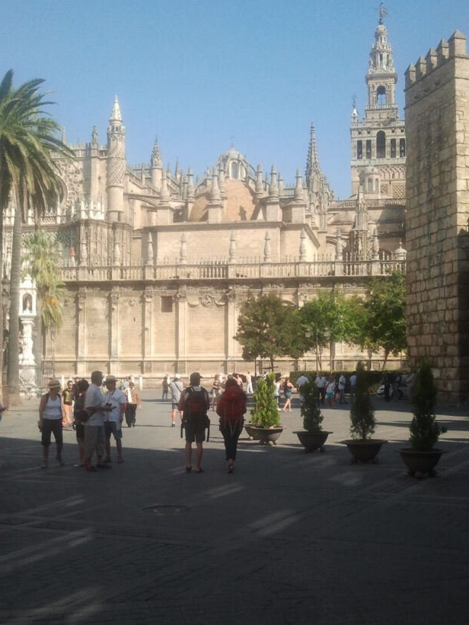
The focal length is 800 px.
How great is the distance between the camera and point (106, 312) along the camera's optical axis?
52.4m

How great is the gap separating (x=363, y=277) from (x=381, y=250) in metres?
17.7

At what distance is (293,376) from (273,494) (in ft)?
108

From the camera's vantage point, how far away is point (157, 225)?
59.2m

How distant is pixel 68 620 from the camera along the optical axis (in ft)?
15.9

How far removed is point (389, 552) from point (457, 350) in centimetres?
1747

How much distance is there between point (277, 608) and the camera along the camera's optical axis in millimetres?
5027

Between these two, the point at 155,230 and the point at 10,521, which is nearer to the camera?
the point at 10,521

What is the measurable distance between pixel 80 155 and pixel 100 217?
11300mm

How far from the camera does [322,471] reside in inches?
470

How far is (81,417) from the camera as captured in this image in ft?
41.9

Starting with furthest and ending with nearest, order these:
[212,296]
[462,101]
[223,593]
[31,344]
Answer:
1. [212,296]
2. [31,344]
3. [462,101]
4. [223,593]

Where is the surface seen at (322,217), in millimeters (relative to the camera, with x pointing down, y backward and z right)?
(-8503, -72191, 7905)

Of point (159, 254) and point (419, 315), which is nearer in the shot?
point (419, 315)

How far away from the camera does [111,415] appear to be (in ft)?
44.7

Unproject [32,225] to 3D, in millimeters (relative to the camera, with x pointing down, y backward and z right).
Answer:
(-7276, -67583, -16905)

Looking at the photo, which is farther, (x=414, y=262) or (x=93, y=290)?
(x=93, y=290)

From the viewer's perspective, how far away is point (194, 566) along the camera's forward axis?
6171 mm

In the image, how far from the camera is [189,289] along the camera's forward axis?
51.3 meters

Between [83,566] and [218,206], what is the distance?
53.4 metres

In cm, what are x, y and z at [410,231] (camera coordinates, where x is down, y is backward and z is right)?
(-259, -2566, 564)

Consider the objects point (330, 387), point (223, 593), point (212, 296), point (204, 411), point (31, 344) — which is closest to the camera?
point (223, 593)

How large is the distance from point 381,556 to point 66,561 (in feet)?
8.36
